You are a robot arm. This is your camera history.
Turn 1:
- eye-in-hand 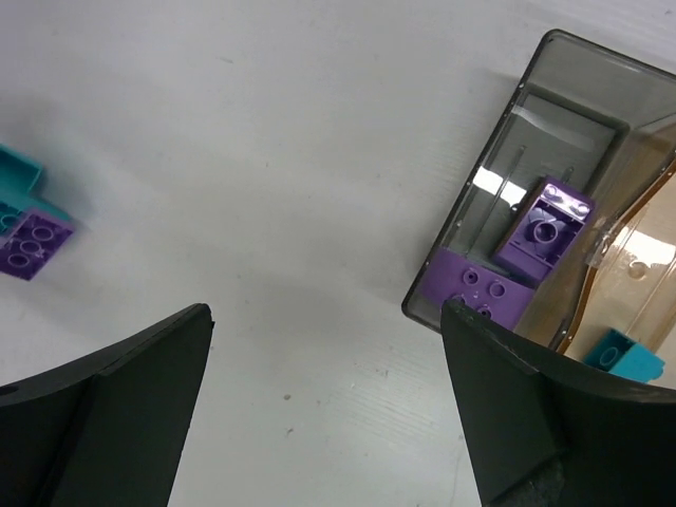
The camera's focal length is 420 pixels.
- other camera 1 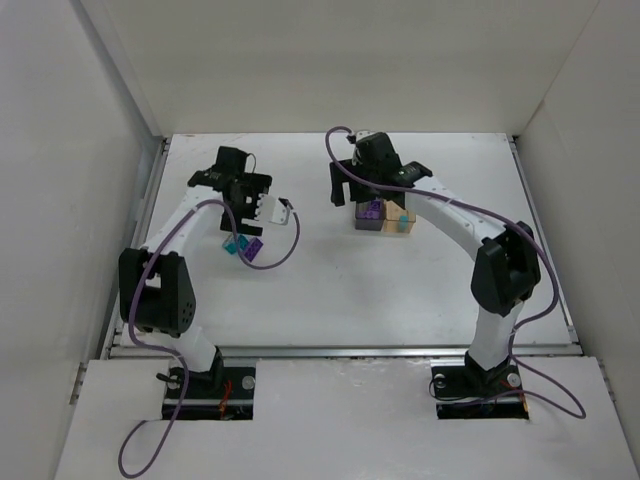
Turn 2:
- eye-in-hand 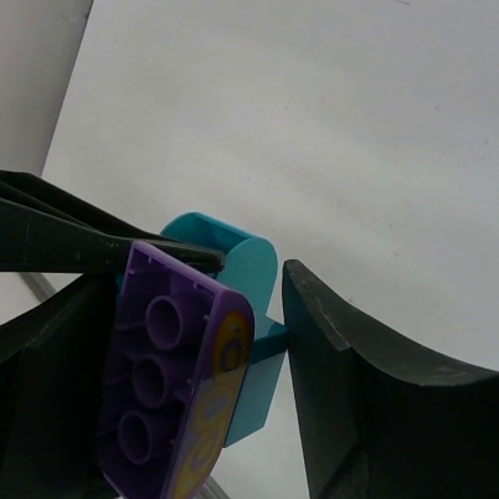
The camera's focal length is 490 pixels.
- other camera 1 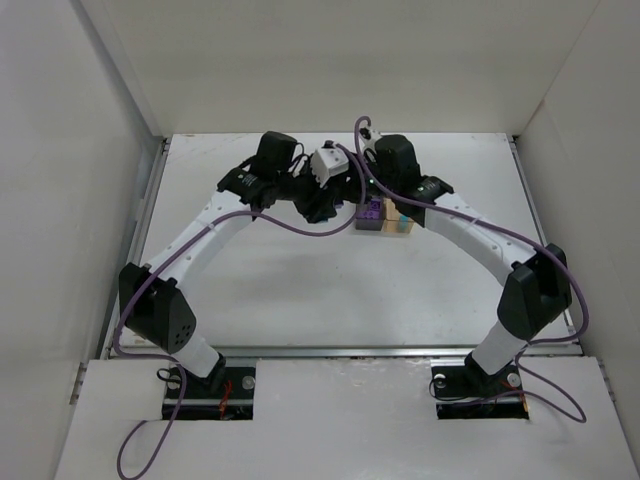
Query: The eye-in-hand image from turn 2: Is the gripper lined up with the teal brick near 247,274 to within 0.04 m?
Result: yes
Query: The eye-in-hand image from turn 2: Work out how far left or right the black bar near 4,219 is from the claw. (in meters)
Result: left: 0.05 m
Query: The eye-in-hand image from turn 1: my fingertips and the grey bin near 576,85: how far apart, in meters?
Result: 0.20 m
